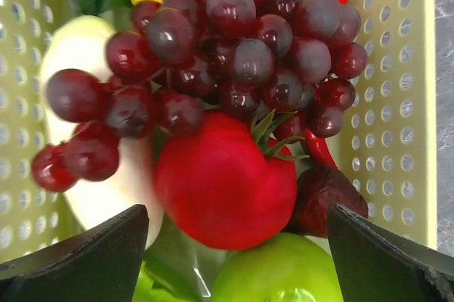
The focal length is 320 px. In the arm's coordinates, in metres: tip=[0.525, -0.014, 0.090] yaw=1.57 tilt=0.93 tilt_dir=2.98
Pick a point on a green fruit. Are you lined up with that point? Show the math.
Green fruit: at (279, 293)
Going straight down, the gripper lands at: (236, 209)
Offset right in the picture ≈ 0.022 m
Offset up in the picture ≈ -0.043 m
Picture right, in the arm's axes = (cos(yaw), sin(yaw)) = (cos(1.57), sin(1.57)) = (0.001, 1.000)
Picture up, in the arm's axes = (-sin(yaw), cos(yaw)) = (-1.000, 0.001)
Move = offset right · picture right + offset up · picture up = 0.022 · (0.001, 1.000) + (-0.043) · (-1.000, 0.001) = (0.043, 0.022) m
Goal = tip + move = (0.525, -0.014) + (0.043, 0.022) = (0.568, 0.008) m
Length of the move = √(0.043² + 0.022²) = 0.048 m
Lined up (within 0.02 m)? 0.048 ≥ 0.02, so no
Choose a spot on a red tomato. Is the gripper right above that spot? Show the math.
Red tomato: at (224, 184)
Going straight down, the gripper lands at: (236, 209)
Offset right in the picture ≈ -0.007 m
Offset up in the picture ≈ 0.012 m
Picture right, in the arm's axes = (cos(yaw), sin(yaw)) = (cos(1.57), sin(1.57)) = (0.001, 1.000)
Picture up, in the arm's axes = (-sin(yaw), cos(yaw)) = (-1.000, 0.001)
Move = offset right · picture right + offset up · picture up = -0.007 · (0.001, 1.000) + 0.012 · (-1.000, 0.001) = (-0.012, -0.007) m
Goal = tip + move = (0.525, -0.014) + (-0.012, -0.007) = (0.513, -0.021) m
Length of the move = √((-0.012)² + (-0.007)²) = 0.014 m
Lined up (within 0.02 m)? 0.014 < 0.02, so yes
